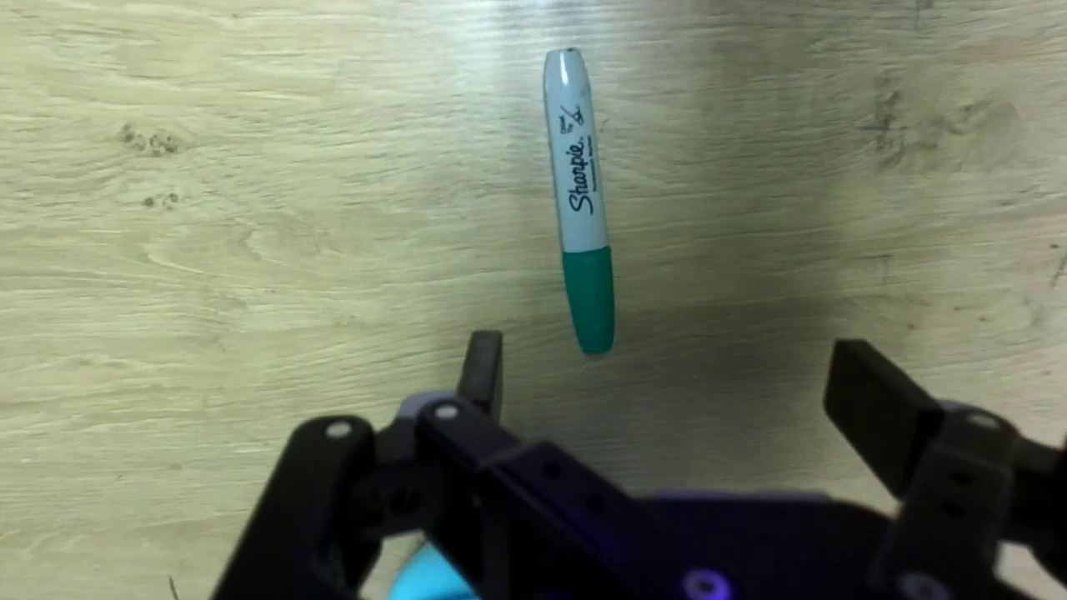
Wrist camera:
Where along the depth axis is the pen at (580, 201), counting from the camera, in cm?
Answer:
approx. 27.5 cm
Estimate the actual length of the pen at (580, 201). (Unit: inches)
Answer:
approx. 5.6 in
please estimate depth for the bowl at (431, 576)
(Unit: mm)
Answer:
approx. 323 mm
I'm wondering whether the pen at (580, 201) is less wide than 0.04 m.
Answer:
yes
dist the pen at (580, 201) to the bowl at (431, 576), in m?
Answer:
approx. 0.210 m
